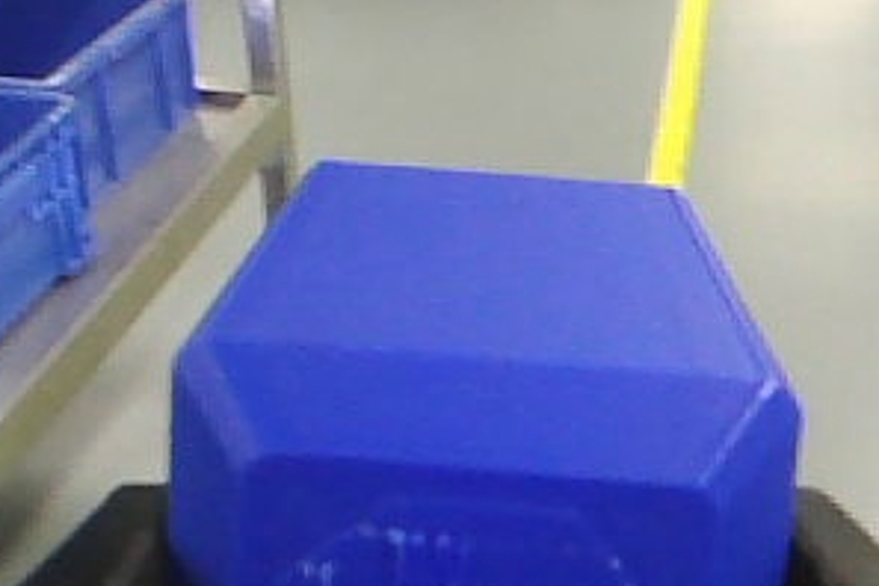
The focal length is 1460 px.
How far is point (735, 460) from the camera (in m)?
0.100
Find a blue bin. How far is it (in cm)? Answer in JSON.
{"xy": [486, 415], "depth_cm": 10.5}
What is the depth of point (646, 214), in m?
0.147
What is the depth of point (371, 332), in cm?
11.4
